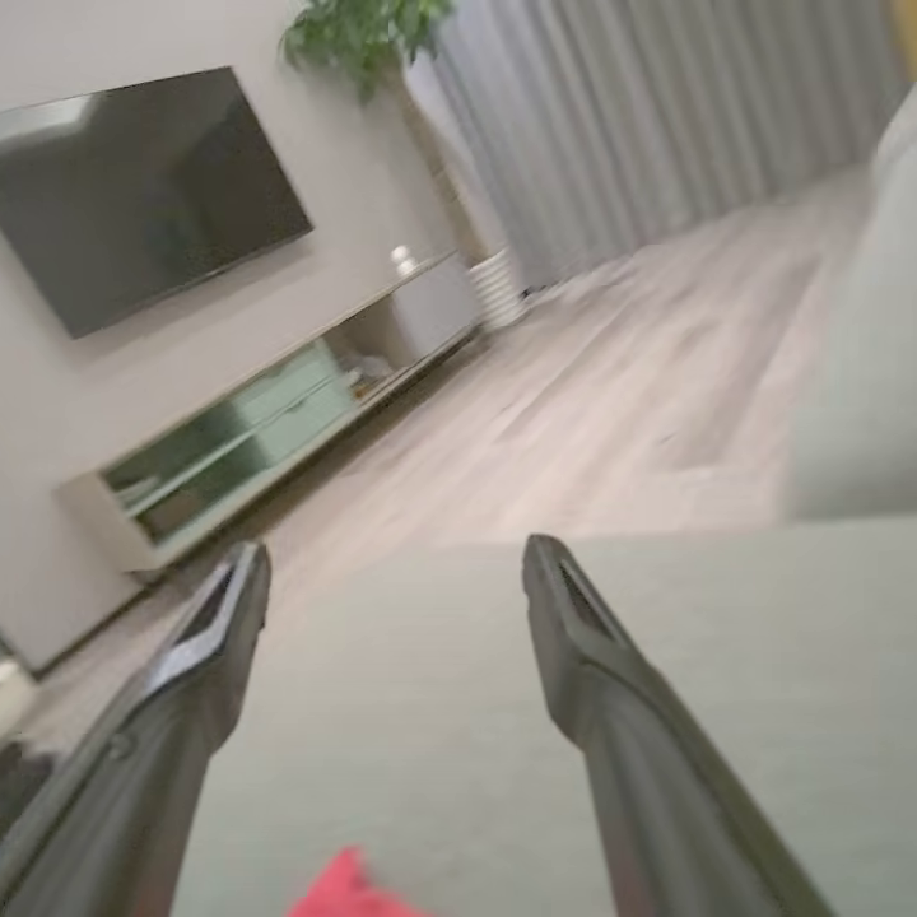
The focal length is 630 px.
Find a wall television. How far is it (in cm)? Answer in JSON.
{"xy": [134, 192], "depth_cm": 220.9}
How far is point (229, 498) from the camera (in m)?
2.150
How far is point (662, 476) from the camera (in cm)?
117.6
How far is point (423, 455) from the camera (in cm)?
205.9
